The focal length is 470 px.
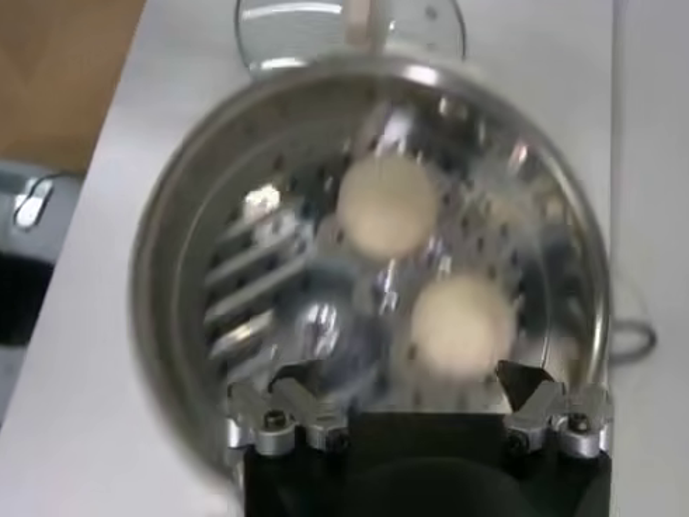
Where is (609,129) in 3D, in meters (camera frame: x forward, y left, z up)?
(0.588, -0.353, 0.171)

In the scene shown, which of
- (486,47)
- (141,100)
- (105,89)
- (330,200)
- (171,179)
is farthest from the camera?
(105,89)

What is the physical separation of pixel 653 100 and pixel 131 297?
672 mm

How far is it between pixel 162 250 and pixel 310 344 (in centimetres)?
11.8

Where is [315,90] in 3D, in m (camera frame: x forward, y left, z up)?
(0.329, 0.020, 0.117)

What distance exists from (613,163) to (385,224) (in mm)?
411

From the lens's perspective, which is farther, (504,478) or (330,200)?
(330,200)

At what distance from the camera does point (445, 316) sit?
1.066ft

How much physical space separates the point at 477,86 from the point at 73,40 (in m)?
1.380

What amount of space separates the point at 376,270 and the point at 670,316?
0.407m

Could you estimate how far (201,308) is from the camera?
0.338 metres

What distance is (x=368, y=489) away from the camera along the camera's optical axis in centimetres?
12.7

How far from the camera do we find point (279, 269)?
1.150ft

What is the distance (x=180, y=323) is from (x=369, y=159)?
17.6 centimetres

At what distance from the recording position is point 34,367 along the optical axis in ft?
1.498

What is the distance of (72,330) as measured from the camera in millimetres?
467

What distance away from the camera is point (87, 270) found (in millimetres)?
486

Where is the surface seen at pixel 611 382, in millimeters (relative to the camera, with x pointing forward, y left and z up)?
(496, -302, -141)

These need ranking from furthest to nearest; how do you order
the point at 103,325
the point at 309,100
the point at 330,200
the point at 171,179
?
1. the point at 103,325
2. the point at 330,200
3. the point at 309,100
4. the point at 171,179

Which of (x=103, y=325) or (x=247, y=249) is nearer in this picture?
(x=247, y=249)

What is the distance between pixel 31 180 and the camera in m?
1.062

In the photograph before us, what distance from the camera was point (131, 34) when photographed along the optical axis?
4.415 feet

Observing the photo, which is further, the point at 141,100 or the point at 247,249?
the point at 141,100
